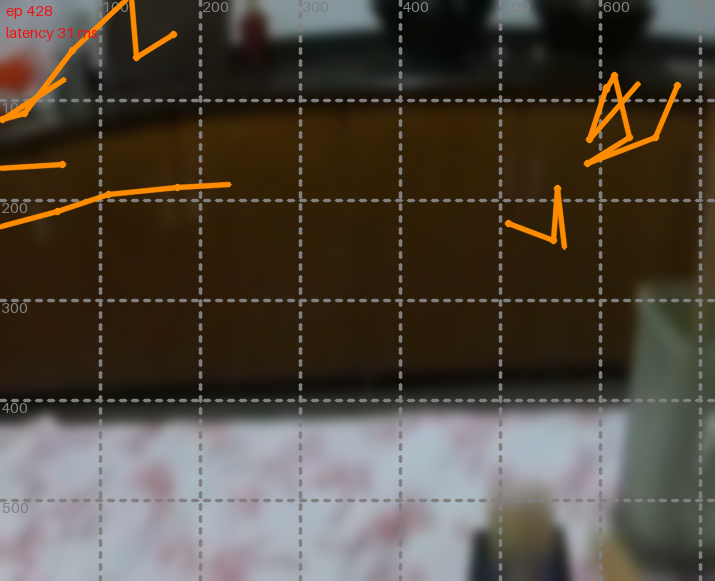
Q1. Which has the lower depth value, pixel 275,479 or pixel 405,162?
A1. Pixel 275,479.

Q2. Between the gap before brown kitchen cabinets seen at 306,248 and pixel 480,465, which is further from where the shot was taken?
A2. The gap before brown kitchen cabinets seen at 306,248.

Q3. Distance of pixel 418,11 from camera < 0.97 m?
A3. No.

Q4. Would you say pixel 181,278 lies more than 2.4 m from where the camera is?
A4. No.

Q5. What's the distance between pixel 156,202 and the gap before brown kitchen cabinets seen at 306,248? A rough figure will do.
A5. 0.4 m.

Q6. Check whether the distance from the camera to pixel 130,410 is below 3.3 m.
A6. Yes.

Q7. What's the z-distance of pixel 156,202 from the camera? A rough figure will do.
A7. 1.5 m.

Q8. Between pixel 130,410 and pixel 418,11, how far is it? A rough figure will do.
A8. 1.2 m.

